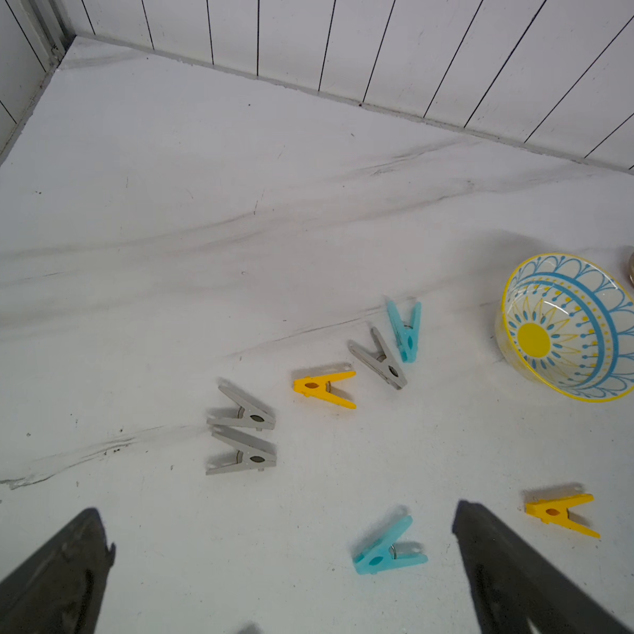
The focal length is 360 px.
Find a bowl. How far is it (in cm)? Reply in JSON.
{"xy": [570, 331], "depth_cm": 33.3}
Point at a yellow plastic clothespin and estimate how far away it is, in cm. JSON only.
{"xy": [549, 511], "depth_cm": 29.3}
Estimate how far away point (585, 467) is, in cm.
30.8
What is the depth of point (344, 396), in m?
0.31
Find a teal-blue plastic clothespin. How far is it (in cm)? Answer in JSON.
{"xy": [376, 560], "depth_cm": 27.1}
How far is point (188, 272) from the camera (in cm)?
33.9
